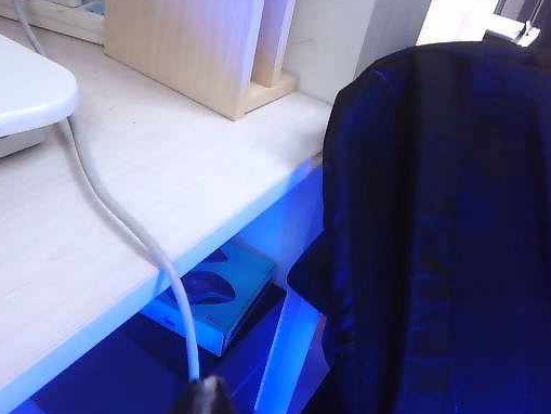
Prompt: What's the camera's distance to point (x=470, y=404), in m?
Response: Roughly 0.440 m

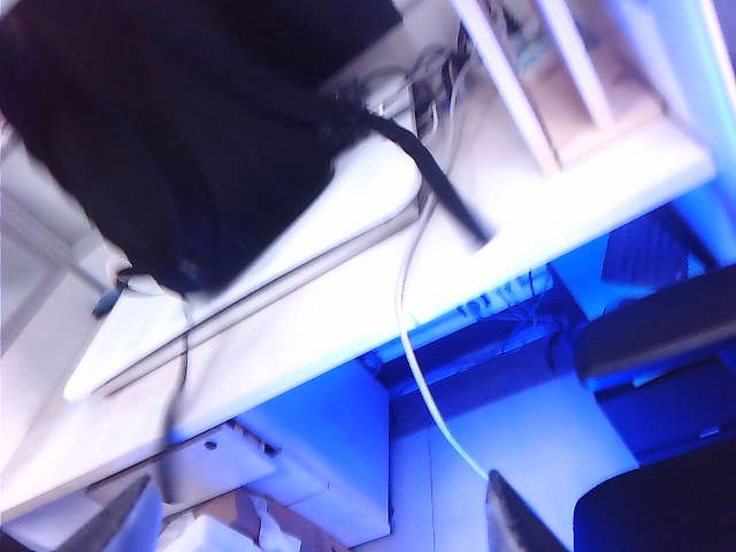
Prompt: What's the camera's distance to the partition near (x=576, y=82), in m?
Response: Roughly 0.527 m

